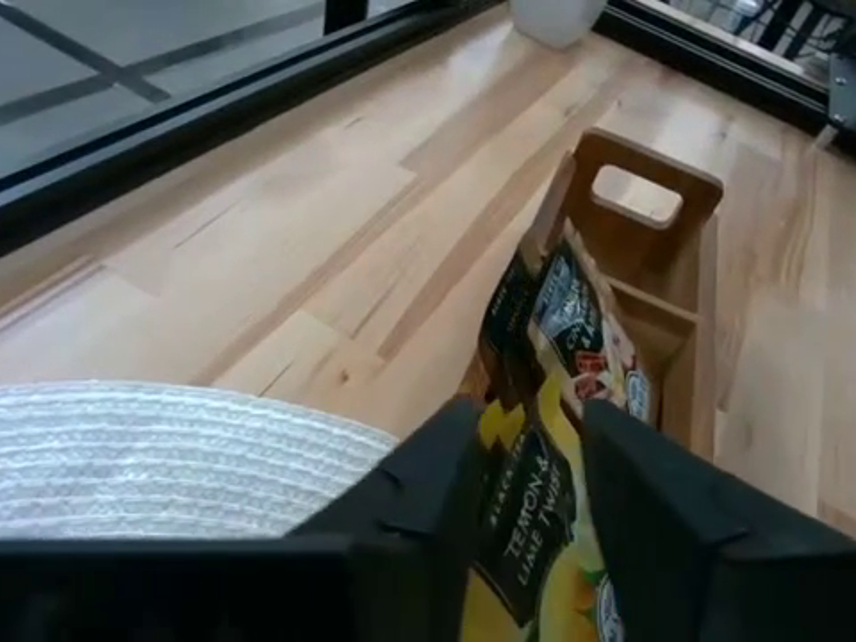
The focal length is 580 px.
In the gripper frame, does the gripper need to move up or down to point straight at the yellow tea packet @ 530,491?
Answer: It's down.
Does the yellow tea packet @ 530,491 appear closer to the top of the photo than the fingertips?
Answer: No.
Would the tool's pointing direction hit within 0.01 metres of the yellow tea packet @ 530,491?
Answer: no
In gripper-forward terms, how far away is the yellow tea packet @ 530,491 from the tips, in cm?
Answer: The yellow tea packet @ 530,491: 1.4 centimetres.
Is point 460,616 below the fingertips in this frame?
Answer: Yes.
